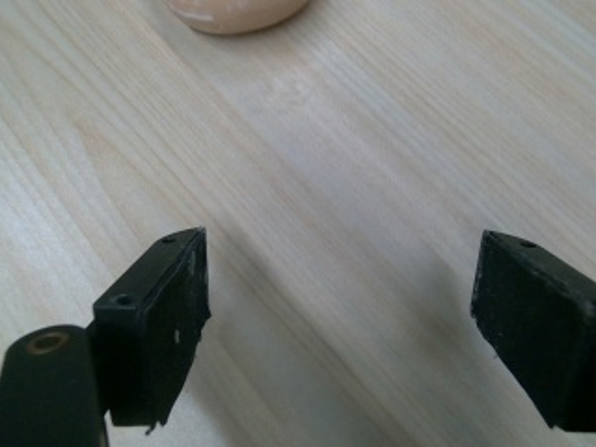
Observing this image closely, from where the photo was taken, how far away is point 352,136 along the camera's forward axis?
0.12m

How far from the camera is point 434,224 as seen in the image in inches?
4.69

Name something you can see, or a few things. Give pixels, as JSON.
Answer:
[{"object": "soap bar", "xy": [233, 12]}]

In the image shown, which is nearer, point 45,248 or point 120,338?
point 120,338

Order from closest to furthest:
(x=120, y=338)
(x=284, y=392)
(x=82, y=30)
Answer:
(x=120, y=338), (x=284, y=392), (x=82, y=30)

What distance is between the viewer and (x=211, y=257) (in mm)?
120

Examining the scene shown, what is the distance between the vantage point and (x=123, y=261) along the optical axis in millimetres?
117

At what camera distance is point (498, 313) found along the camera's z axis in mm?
86

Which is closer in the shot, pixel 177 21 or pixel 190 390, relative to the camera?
pixel 190 390

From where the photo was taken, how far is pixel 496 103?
4.99 inches

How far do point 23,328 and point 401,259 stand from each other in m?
0.11

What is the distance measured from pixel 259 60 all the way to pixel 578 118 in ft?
0.33

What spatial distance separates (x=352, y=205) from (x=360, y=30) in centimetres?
5.8

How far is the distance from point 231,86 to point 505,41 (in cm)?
9.1

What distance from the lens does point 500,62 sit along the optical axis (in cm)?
13.0

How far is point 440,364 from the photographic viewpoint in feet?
0.36

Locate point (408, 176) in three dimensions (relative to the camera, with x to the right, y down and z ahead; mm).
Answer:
(33, -14, 122)

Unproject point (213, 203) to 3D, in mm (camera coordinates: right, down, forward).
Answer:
(-25, -6, 119)
